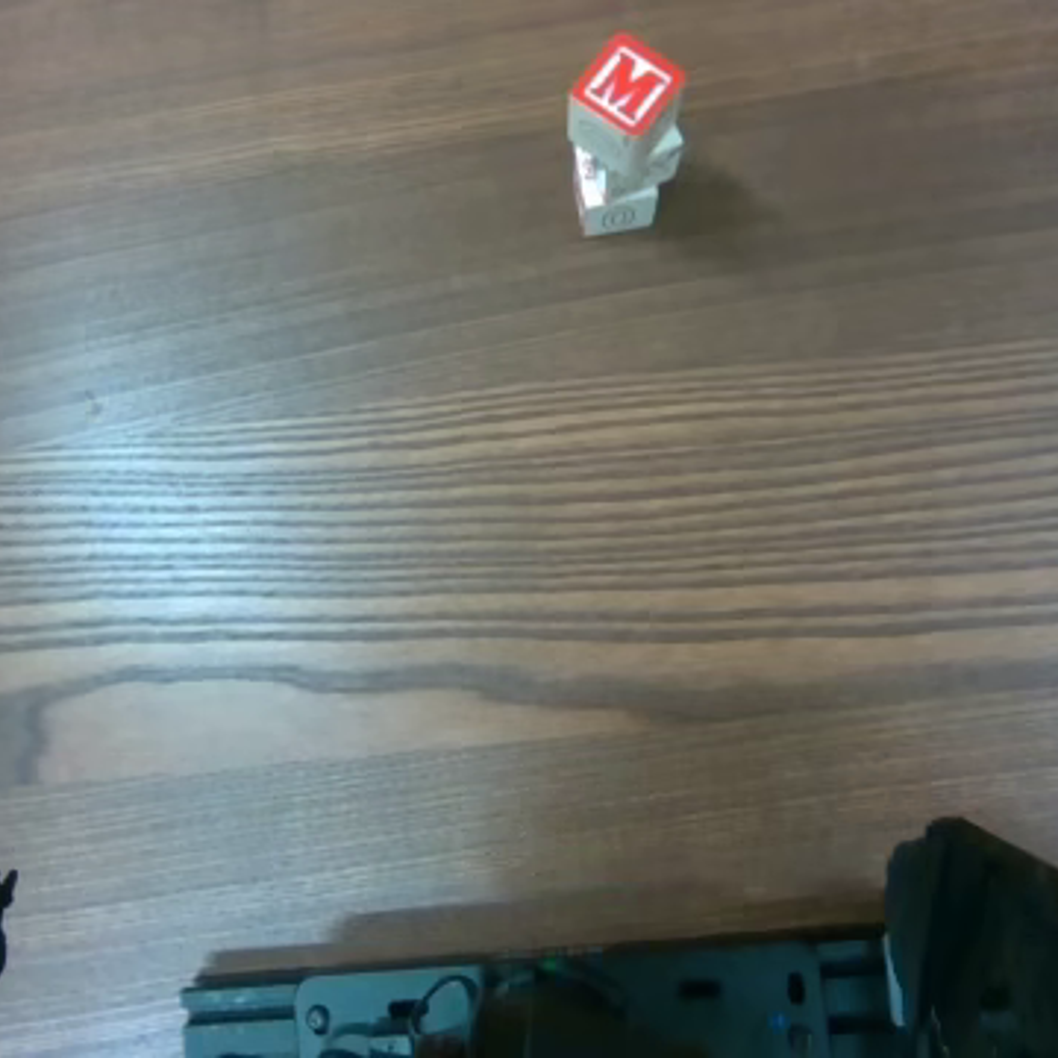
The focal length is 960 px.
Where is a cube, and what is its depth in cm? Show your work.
Position in the image: (627, 92)
Edge pixels: (584, 77), (666, 134)
Apparent size = √((666 − 584)² + (134 − 77)²) = 100 px
Actual size ≈ 3.5 cm
Depth = focal length × actual size / apparent size = 960 × 3.5 / 100 = 33.6 cm
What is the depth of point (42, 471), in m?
0.436
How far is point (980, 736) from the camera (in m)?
0.378
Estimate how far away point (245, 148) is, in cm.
44.5
